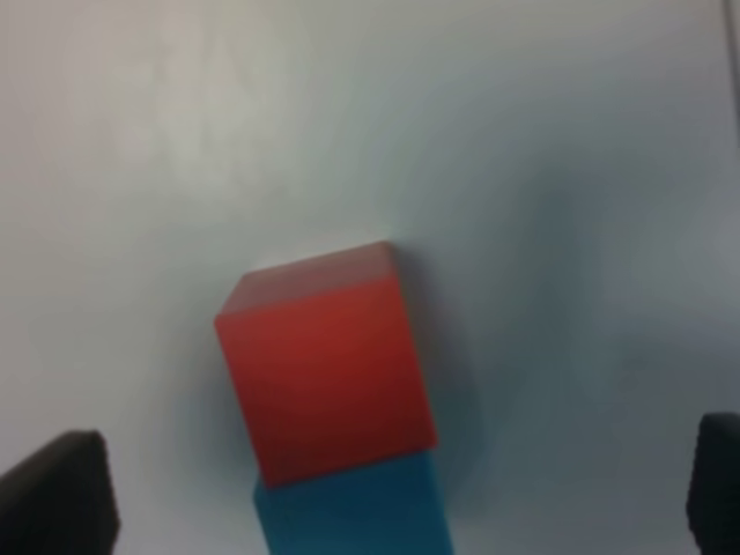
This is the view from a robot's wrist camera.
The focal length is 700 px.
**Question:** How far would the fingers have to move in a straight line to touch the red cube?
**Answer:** Approximately 4.7 centimetres.

